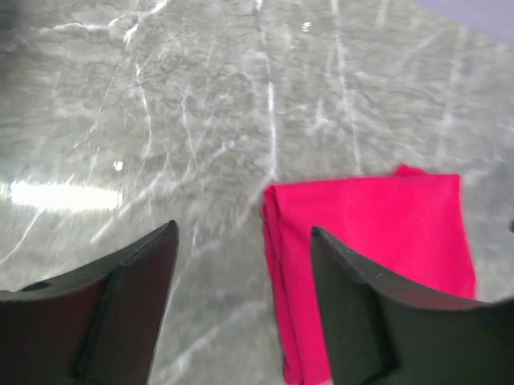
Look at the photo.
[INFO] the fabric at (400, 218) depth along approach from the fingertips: 11.8 cm
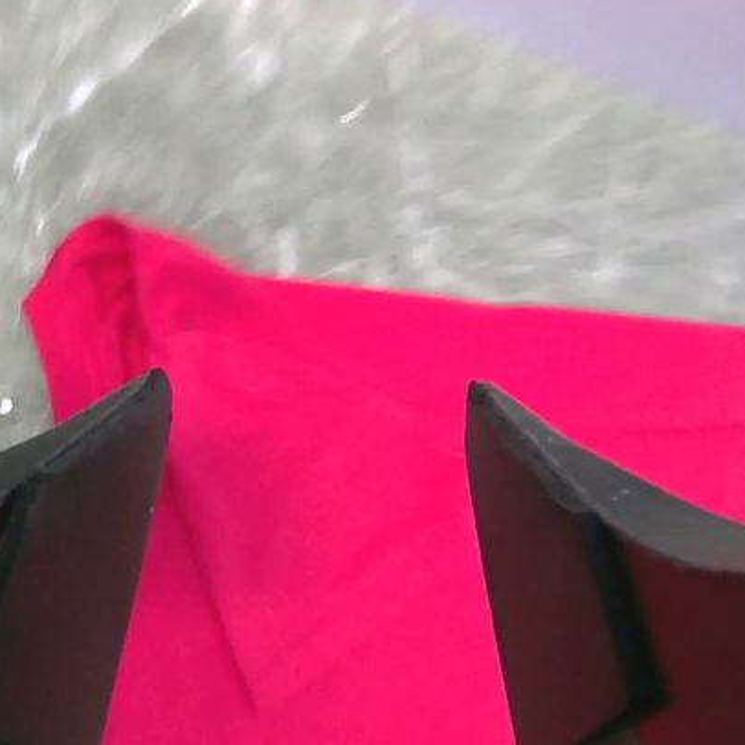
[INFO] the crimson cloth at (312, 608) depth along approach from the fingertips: 4.0 cm
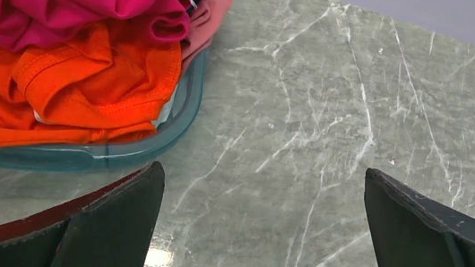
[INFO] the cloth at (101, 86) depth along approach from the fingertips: 13.8 cm
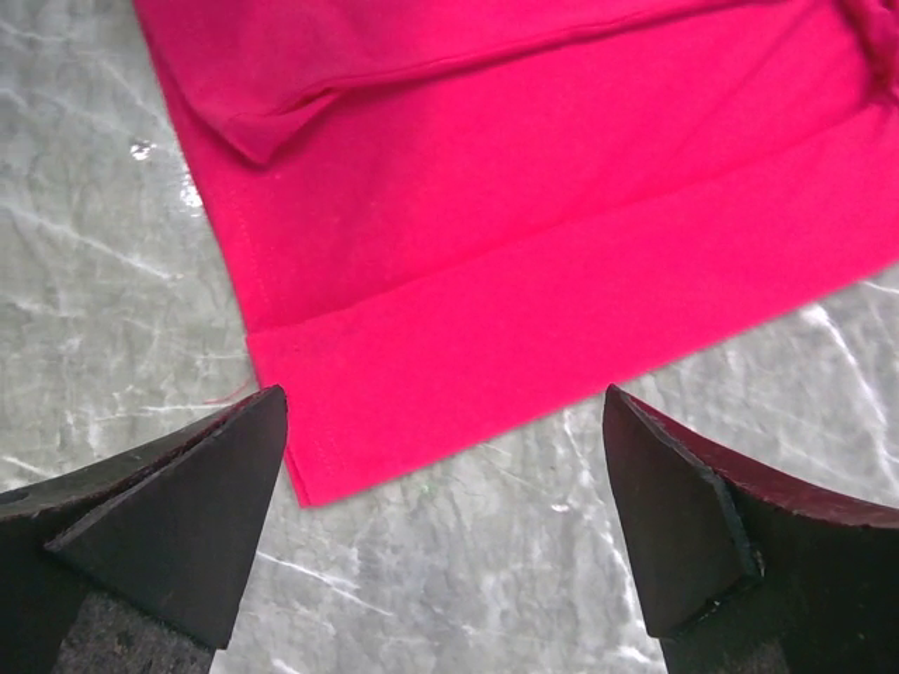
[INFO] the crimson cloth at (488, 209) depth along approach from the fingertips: 14.2 cm
